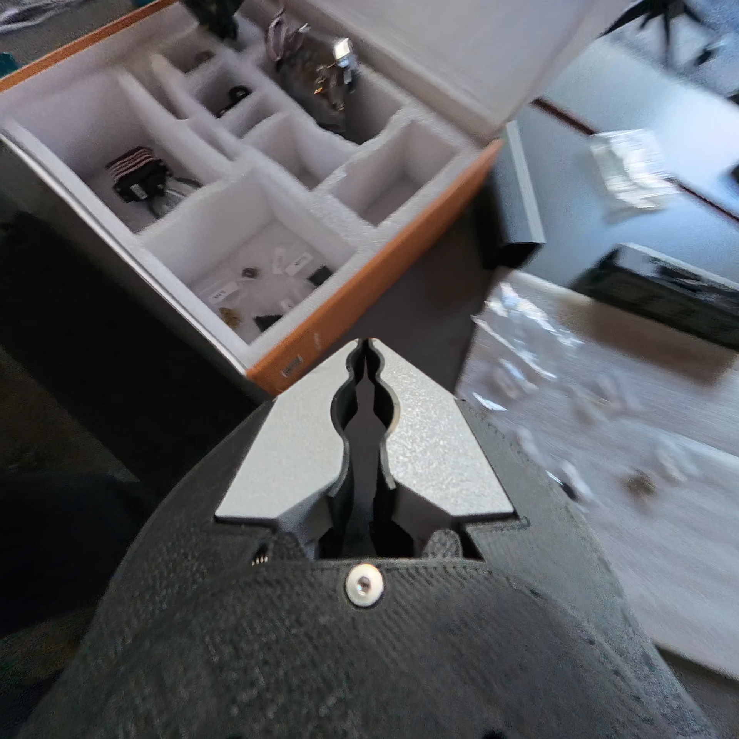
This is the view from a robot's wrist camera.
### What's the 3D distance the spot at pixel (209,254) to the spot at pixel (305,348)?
~5.7 in

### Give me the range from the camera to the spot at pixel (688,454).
~11.1 in

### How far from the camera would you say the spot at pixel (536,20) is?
~11.4 in

